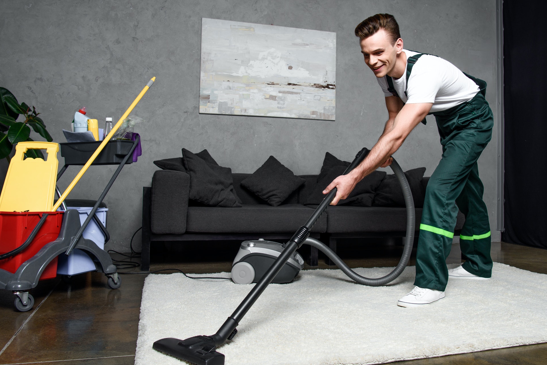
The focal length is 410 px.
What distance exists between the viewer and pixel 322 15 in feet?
12.4

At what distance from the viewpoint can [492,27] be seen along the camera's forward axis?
4.22 metres

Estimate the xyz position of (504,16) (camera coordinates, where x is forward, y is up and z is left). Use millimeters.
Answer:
(4191, 1723, -2390)

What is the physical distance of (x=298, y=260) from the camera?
203cm

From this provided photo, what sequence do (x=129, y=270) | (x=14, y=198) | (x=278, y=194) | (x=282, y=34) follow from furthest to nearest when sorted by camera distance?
(x=282, y=34)
(x=278, y=194)
(x=129, y=270)
(x=14, y=198)

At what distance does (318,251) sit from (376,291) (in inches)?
36.6

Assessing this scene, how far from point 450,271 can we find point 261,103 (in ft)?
6.83

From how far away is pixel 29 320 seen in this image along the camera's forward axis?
58.0 inches

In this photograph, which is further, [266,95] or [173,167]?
[266,95]

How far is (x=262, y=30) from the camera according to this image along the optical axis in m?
3.60

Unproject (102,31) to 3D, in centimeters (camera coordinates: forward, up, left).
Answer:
(331, 122, 138)

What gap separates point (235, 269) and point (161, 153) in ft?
5.55

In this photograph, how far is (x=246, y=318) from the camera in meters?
1.41

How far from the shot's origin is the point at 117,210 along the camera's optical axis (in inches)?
129

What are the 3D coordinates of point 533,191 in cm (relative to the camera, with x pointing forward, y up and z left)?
(378, -9, -243)

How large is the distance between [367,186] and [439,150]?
1379 millimetres

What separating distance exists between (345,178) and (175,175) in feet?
4.23

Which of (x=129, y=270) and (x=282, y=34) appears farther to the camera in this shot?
(x=282, y=34)

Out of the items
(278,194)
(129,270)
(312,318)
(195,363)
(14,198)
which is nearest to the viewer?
(195,363)

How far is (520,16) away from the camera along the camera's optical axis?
3962 millimetres

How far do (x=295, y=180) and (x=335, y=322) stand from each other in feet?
6.19

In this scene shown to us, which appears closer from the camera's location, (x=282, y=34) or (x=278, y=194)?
(x=278, y=194)

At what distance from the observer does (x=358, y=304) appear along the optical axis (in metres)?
1.61
